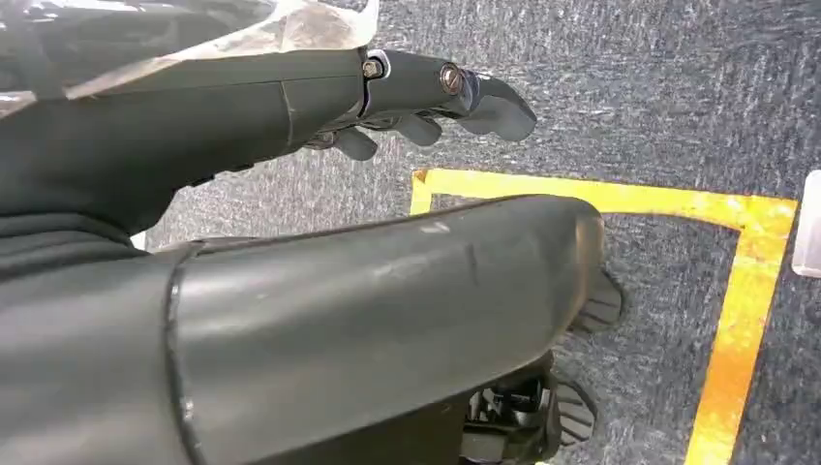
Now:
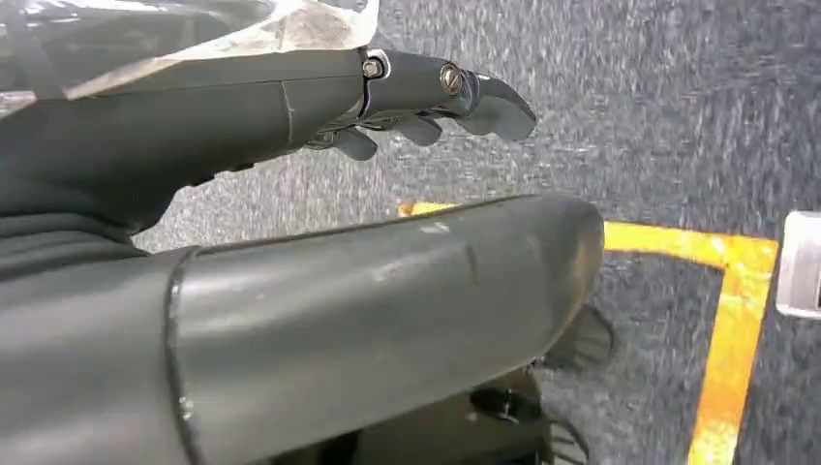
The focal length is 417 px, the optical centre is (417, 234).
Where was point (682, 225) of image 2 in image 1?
[697, 186]
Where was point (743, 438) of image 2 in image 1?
[752, 398]
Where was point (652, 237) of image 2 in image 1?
[666, 199]
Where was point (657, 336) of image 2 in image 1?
[669, 298]
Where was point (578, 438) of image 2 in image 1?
[586, 399]
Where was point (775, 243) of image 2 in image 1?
[793, 203]
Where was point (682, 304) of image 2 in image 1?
[695, 266]
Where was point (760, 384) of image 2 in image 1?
[771, 344]
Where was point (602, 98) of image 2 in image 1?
[619, 58]
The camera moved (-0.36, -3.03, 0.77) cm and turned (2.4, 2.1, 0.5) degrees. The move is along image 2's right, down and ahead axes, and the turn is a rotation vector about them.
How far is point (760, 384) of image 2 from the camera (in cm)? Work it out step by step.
Same point in image 1: (771, 344)
Lens distortion: small
Corrected for the turn = (771, 344) rotated by (-2.4, -2.1, -0.5) degrees = (750, 356)
Shift in y = 356 - 384 = -28 px
Pixels from centre = 356 - 234 = 122 px
Depth = (focal length * move down - pixels from centre * move ahead) / shift = (417 * (-3.03) - 122 * 0.77) / (-28) = (-1263.51 - 93.94) / (-28) = -1357.45 / (-28) = 48.5 cm
